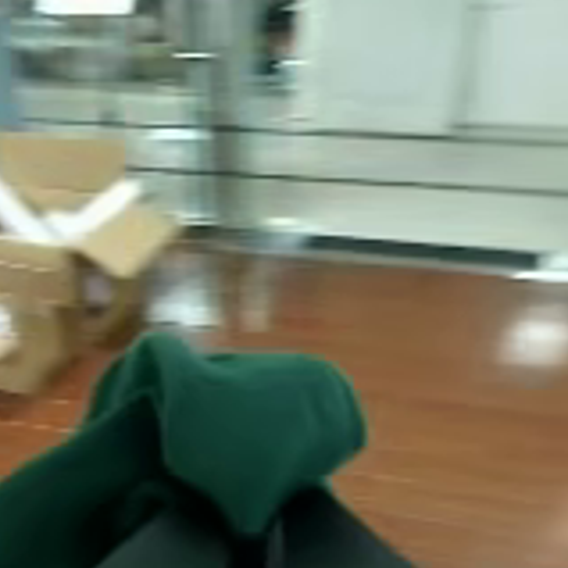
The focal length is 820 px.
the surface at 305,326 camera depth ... 126 cm.
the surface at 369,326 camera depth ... 126 cm.
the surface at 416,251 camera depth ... 138 cm.
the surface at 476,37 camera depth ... 116 cm.
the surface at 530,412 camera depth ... 109 cm.
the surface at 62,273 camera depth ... 114 cm.
